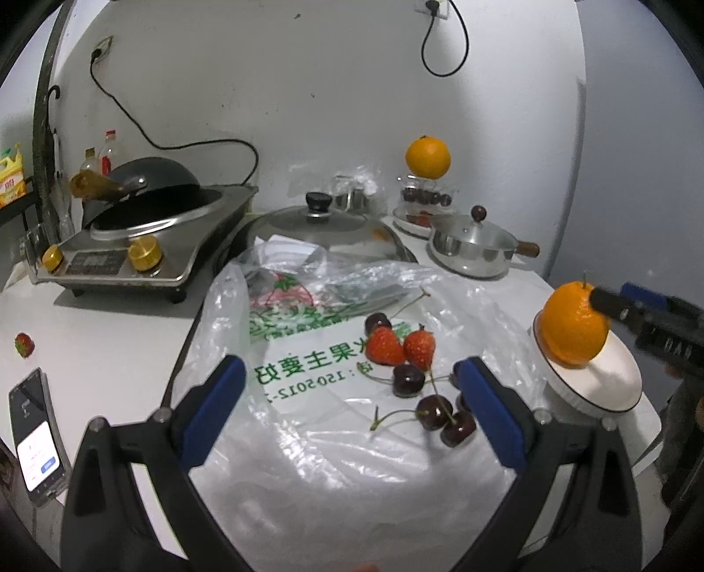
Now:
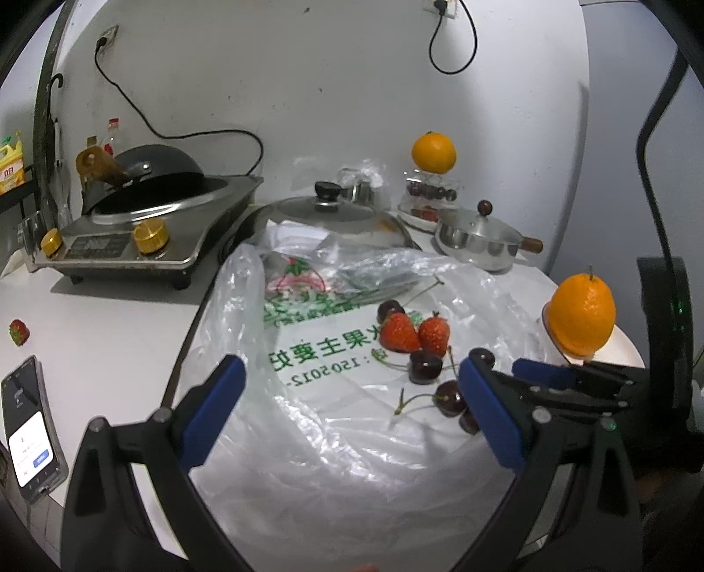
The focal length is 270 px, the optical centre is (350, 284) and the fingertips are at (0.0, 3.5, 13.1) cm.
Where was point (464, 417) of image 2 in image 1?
[444, 431]
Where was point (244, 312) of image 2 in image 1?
[230, 331]
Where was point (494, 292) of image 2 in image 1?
[481, 303]
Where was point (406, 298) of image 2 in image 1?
[395, 309]
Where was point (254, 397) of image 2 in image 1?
[238, 411]
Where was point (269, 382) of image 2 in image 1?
[251, 398]
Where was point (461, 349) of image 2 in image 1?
[448, 361]
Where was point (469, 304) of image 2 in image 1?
[457, 315]
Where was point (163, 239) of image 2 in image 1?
[156, 257]
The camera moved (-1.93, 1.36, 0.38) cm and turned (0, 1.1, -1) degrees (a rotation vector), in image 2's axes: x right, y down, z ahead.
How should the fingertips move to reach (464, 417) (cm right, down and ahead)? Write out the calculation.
Same point in image 1: (444, 431)
Lens distortion: too large to triangulate
Estimated depth ≈ 16.9 cm
Right of the camera ≈ 8.4 cm
Down from the camera ≈ 9.9 cm
Offset = (right, down, depth) - fingertips = (8.4, 9.9, 16.9) - (0.0, 3.5, 13.1) = (8.4, 6.4, 3.8) cm
If I closed now, would that point be between the fingertips? no
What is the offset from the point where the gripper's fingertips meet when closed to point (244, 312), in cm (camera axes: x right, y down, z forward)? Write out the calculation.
Same point in image 1: (230, 331)
Lens distortion: too large to triangulate
Estimated depth ≈ 17.1 cm
Right of the camera ≈ -7.1 cm
Down from the camera ≈ 1.9 cm
Offset = (right, down, depth) - fingertips = (-7.1, 1.9, 17.1) - (0.0, 3.5, 13.1) = (-7.1, -1.6, 4.0) cm
If I closed now, would that point be between the fingertips? no
